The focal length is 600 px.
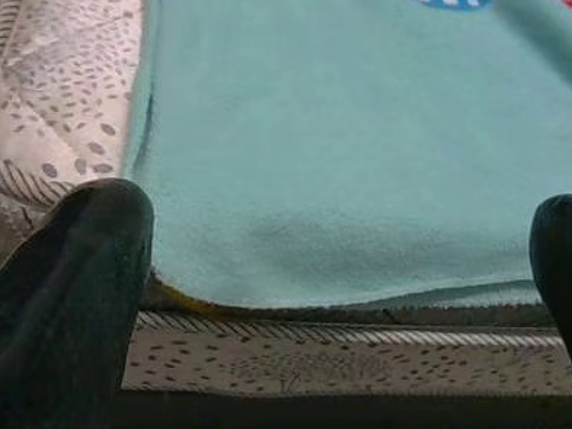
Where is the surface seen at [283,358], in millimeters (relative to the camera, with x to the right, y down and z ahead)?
(-1, 85, 354)

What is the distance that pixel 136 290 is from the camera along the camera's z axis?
0.308ft

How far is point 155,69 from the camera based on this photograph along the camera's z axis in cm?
30.5

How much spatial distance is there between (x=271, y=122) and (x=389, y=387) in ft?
0.716

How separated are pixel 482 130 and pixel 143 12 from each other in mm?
209

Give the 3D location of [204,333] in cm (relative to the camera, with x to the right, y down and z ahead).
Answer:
(-4.3, 6.3, 31.6)

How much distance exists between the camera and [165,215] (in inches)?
10.23

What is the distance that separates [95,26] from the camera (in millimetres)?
317

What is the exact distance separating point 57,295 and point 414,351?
0.314 m

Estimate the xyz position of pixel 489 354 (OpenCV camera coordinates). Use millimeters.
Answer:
(128, 88, 370)

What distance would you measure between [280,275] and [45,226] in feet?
0.641

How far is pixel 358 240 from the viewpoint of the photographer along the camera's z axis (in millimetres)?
285

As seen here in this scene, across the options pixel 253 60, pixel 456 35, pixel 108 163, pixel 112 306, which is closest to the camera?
pixel 112 306

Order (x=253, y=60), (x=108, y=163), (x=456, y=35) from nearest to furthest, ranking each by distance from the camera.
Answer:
(x=108, y=163) < (x=253, y=60) < (x=456, y=35)

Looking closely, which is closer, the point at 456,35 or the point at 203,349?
the point at 203,349

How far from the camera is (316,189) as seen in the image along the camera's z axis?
29.0cm

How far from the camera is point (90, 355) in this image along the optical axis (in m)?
0.075

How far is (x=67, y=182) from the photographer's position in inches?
10.55

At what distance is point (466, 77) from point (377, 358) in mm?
186

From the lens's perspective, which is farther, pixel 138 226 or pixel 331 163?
pixel 331 163

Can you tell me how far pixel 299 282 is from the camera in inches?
10.91

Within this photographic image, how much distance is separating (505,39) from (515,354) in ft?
0.711

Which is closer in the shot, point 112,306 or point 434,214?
point 112,306
